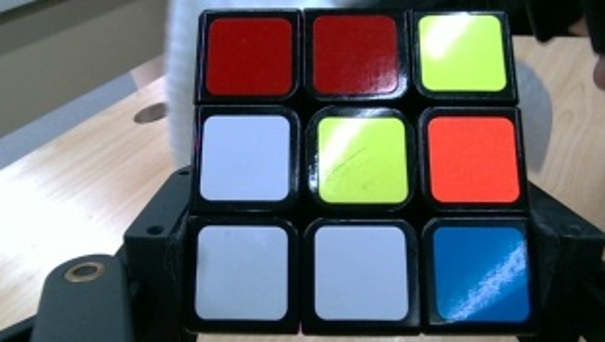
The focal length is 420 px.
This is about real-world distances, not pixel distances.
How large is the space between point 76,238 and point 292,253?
0.958 feet

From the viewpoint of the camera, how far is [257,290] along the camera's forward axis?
75mm

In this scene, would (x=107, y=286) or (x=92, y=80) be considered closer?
(x=107, y=286)

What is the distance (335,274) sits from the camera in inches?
2.99

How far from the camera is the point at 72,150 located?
441mm

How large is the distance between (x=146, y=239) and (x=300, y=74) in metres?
0.043

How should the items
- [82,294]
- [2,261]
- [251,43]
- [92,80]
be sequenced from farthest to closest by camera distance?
[92,80], [2,261], [251,43], [82,294]

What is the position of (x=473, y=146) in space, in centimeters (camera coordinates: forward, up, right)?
(8.1, 0.5, 3.3)

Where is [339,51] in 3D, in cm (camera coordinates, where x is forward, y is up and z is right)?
(8.5, 2.4, 0.7)

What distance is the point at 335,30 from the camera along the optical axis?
0.086 m

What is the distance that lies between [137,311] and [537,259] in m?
0.072

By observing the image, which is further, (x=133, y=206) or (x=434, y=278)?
(x=133, y=206)

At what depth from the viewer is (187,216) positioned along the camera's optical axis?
3.17 inches

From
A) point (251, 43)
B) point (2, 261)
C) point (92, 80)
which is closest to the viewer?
point (251, 43)

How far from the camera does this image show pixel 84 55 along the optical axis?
5.137ft

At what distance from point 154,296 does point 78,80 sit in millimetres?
1732

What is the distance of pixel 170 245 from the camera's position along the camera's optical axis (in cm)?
7.3

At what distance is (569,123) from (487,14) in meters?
0.277

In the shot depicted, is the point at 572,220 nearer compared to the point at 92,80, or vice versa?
the point at 572,220

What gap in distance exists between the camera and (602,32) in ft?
0.441

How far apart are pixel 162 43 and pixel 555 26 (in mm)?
1891

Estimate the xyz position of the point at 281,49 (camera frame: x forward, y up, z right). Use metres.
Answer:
(0.085, 0.024, -0.004)

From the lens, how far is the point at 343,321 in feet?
0.241
